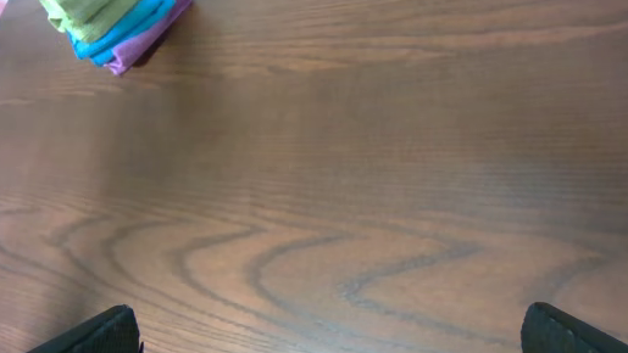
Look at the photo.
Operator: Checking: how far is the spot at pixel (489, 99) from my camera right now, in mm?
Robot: 332 millimeters or so.
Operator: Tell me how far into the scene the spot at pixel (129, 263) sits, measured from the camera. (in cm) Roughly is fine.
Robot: The camera is 44 centimeters from the spot at pixel (129, 263).
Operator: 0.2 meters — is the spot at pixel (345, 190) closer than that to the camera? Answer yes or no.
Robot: No.
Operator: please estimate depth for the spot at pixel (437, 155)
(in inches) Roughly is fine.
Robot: Its depth is about 13 inches.
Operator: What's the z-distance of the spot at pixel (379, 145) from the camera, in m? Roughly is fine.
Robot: Depth: 0.36 meters.
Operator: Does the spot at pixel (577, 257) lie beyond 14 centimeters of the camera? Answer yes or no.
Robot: Yes.
